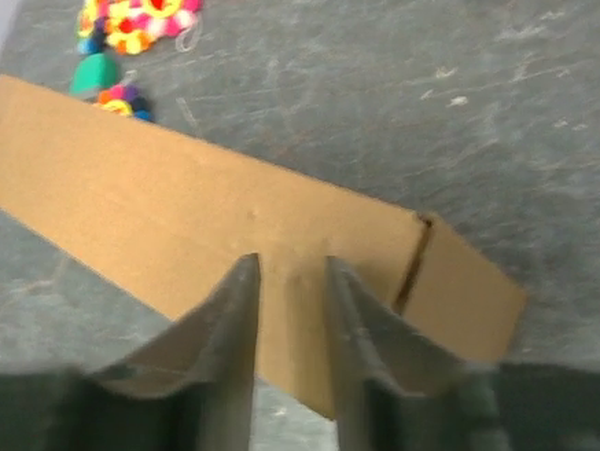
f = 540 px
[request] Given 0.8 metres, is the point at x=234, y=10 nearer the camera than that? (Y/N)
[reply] Y
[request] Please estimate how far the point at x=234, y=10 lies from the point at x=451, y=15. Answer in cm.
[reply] 20.2
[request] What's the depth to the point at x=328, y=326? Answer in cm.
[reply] 13.5
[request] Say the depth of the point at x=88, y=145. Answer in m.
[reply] 0.225
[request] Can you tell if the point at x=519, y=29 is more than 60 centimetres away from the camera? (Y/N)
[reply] N
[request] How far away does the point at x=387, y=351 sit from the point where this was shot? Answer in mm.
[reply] 85
